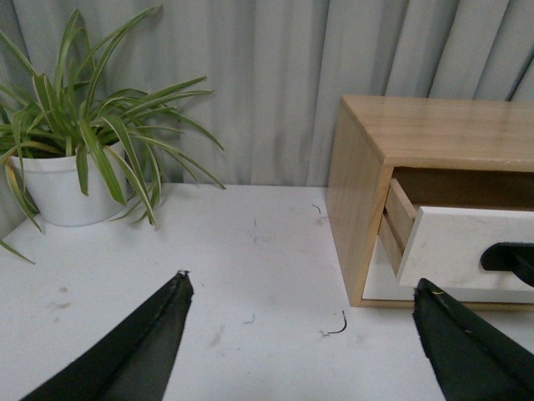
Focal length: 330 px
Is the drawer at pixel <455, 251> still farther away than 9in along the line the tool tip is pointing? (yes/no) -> No.
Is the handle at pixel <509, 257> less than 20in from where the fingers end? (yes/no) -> Yes.
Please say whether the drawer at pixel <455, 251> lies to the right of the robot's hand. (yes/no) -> Yes.
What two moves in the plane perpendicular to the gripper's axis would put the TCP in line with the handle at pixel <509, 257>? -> 7.5in right; 4.1in down.
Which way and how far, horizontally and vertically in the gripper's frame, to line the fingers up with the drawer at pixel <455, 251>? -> 5.8in right; 4.0in down.
